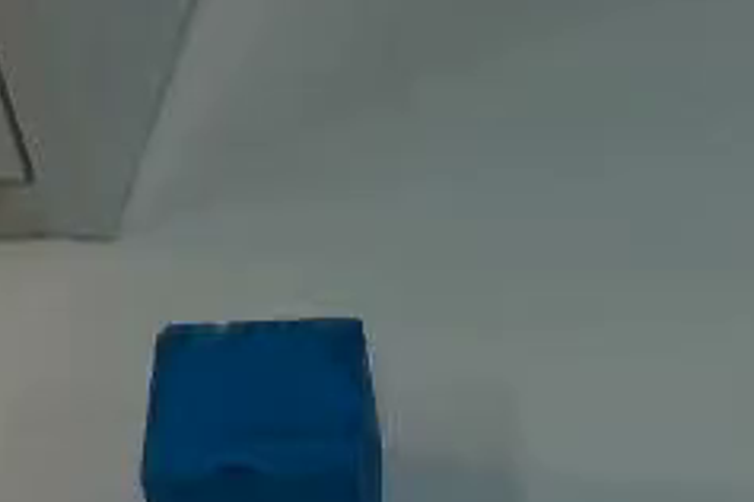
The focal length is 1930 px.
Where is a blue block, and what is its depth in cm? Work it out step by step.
Pixel: (265, 436)
Edge pixels: (140, 467), (379, 456)
Span in pixels = √((379 - 140)² + (467 - 456)²) = 239 px
Real span ≈ 5.4 cm
Distance = focal length × real span / span in pixels = 1930 × 5.4 / 239 = 43.6 cm
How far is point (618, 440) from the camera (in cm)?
51.1
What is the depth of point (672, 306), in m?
0.543
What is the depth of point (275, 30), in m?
0.624
